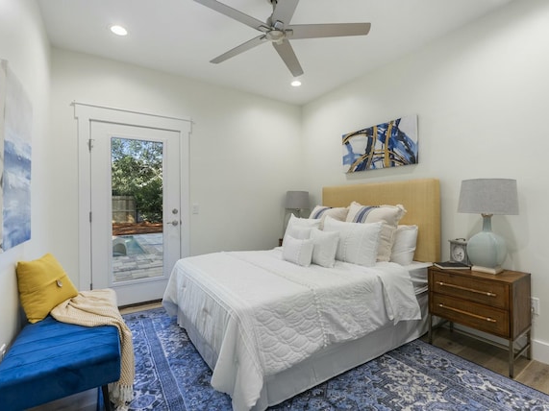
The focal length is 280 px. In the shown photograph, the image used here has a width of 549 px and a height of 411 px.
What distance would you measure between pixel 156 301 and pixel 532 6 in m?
4.62

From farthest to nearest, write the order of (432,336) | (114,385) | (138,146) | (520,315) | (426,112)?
(138,146)
(426,112)
(432,336)
(520,315)
(114,385)

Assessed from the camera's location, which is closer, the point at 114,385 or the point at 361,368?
the point at 114,385

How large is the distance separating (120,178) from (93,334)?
2195mm

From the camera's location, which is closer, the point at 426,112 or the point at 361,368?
the point at 361,368

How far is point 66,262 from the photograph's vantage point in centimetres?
302

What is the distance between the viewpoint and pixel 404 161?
10.0 ft

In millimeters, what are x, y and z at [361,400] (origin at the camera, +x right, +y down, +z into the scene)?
(534, 1193, 1709)

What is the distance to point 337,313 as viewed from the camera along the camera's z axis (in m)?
1.88

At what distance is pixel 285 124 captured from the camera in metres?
4.51

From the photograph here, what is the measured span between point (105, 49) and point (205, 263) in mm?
2525

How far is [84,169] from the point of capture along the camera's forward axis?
311 centimetres

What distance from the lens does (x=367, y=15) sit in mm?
2443

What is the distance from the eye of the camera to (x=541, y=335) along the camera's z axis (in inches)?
84.2

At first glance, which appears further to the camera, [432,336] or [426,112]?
[426,112]

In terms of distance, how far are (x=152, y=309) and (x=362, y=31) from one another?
3.43m

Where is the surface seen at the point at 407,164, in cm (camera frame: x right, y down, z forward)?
(145, -45, 305)

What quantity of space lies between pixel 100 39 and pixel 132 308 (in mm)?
2905

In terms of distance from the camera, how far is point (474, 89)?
2518 mm

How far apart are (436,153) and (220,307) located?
8.27ft

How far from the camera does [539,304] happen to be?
215 cm

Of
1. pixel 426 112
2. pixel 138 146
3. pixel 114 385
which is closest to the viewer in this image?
pixel 114 385

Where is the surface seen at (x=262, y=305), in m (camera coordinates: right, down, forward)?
(-0.07, 0.58, 1.63)
